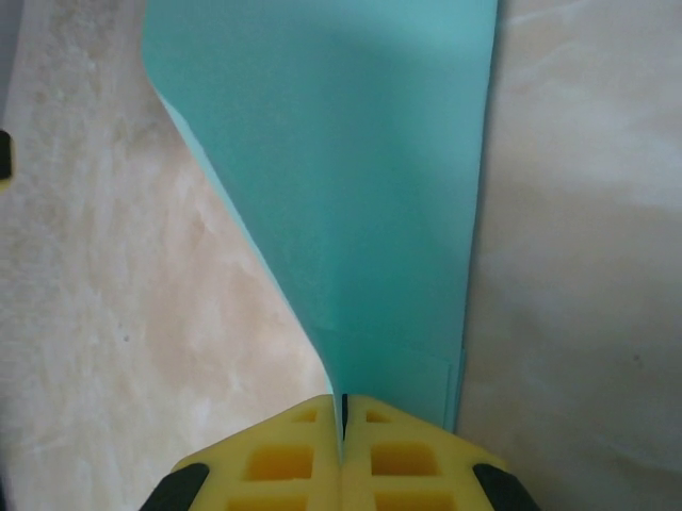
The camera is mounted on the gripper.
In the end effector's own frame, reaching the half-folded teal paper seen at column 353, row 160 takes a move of 0.2 cm right, 5.3 cm up and 2.0 cm forward.
